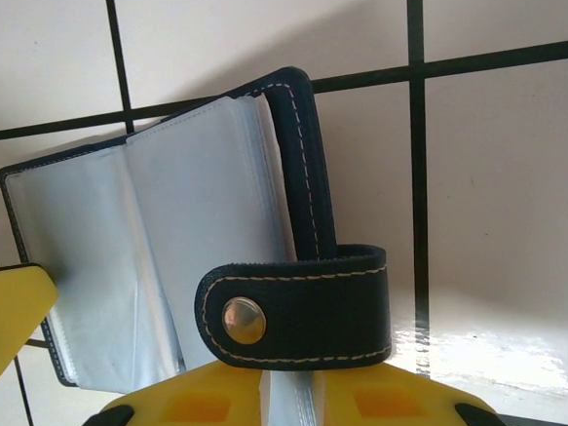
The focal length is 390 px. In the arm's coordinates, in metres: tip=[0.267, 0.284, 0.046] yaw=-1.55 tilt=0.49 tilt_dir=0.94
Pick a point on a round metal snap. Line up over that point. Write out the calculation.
Round metal snap: at (244, 320)
Going straight down, the gripper lands at: (333, 311)
Offset right in the image ≈ 0.000 m
Offset up in the image ≈ 0.021 m (measured parallel to the ground, though from here the point appears below the landing spot)
Image right, in the arm's axes = (cos(yaw), sin(yaw)) = (cos(-1.55), sin(-1.55)) = (0.021, -1.000)
Image up, in the arm's axes = (-sin(yaw), cos(yaw)) = (1.000, 0.021)
Move = offset right × image right + offset up × image up = 0.000 × (0.021, -1.000) + 0.021 × (1.000, 0.021) = (0.021, 0.000) m
New position = tip + move = (0.267, 0.284) + (0.021, 0.000) = (0.288, 0.284) m
Length of the move = √(0.021² + 0.000²) = 0.021 m
Lined up already (within 0.02 m)? 0.021 ≥ 0.02, so no
